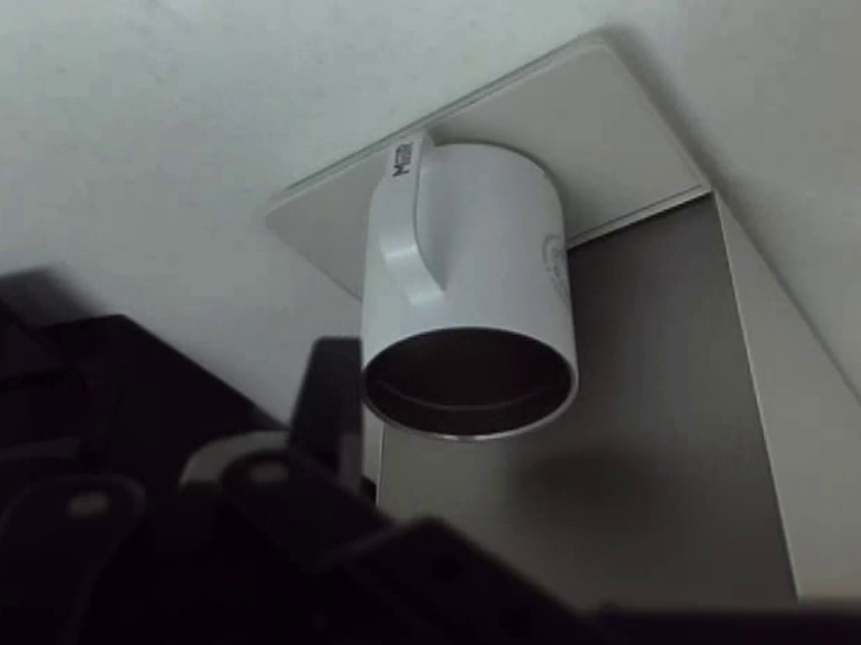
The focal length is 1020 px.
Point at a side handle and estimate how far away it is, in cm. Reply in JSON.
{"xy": [395, 237], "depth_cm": 35.6}
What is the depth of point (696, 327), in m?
0.411
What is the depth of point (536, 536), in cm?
40.0
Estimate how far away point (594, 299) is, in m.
0.449
